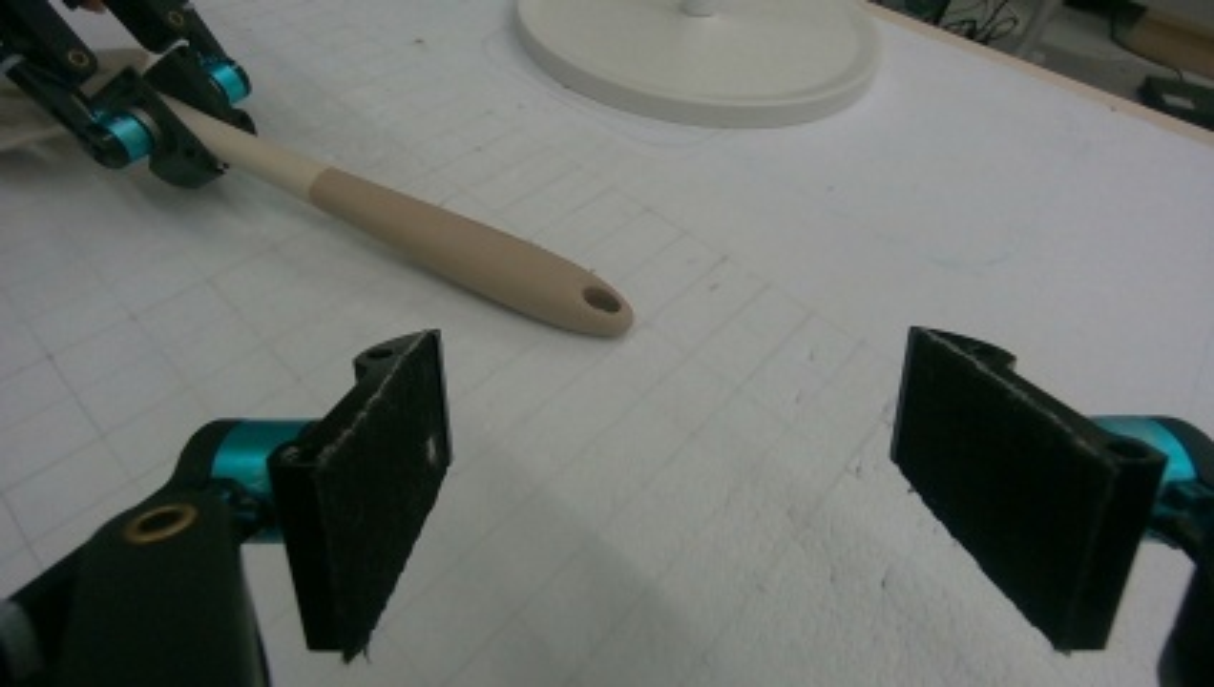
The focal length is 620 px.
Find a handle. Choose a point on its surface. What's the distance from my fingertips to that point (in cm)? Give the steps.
Where the fingertips would meet: pixel (655, 379), depth ≈ 11.2 cm
Handle: pixel (499, 264), depth ≈ 20.0 cm
Forward = object depth - fingertip depth = 20.0 - 11.2 = 8.8 cm
Right of the fingertips ≈ -4.3 cm
Down from the fingertips ≈ -3.2 cm
Total distance = sqrt(forward^2 + right^2 + down^2) = sqrt(8.8^2 + (-4.3)^2 + (-3.2)^2) = 10.3 cm
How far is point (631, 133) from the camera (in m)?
0.29
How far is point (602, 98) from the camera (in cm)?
30.1
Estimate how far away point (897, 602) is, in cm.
15.9
